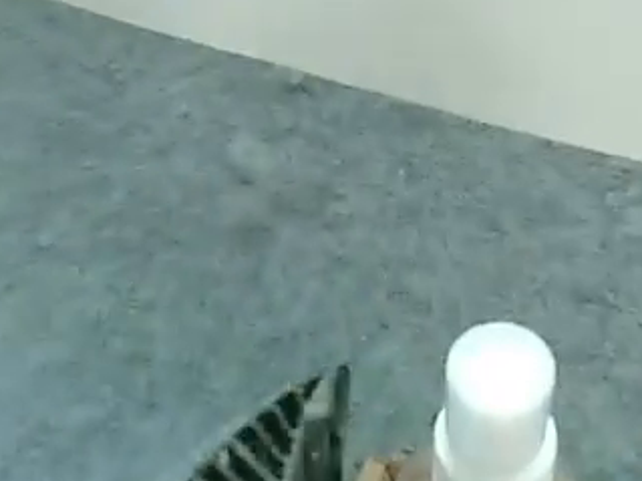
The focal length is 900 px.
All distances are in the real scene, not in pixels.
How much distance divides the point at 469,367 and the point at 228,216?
21.6 cm

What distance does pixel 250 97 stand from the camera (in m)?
0.387

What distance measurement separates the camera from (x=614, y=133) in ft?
1.123

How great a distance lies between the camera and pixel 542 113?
35.1cm

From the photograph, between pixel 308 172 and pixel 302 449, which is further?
pixel 308 172

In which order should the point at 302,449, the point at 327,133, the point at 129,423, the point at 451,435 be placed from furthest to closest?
1. the point at 327,133
2. the point at 129,423
3. the point at 451,435
4. the point at 302,449

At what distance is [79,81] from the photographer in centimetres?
40.1

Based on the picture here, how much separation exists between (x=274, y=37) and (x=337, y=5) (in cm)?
3.9

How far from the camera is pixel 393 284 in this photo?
324 millimetres

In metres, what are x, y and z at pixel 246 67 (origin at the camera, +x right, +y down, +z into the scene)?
(-0.032, -0.075, 0.399)

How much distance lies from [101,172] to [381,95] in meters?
0.116

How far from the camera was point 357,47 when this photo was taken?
0.370m

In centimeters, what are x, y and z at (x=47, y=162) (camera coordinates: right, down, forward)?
(-10.6, -3.1, 37.5)

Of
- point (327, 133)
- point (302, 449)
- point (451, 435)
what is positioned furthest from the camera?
point (327, 133)

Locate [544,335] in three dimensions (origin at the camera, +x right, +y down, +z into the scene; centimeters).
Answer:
(7.6, 3.3, 30.5)

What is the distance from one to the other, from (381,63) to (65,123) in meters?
0.131

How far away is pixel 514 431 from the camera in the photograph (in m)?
0.146

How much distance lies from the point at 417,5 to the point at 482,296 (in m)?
0.114

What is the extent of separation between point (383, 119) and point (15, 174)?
0.477 ft

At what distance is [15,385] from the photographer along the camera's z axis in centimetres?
31.6

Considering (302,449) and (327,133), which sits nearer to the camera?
(302,449)

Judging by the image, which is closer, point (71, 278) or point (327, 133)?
point (71, 278)

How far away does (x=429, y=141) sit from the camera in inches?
14.32
